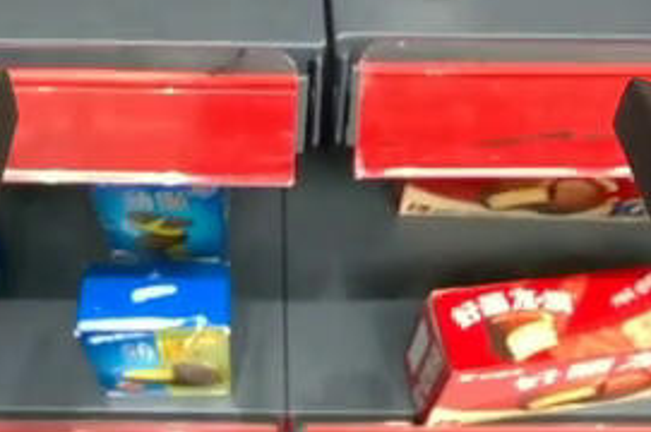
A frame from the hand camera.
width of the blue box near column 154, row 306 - 9.5 cm
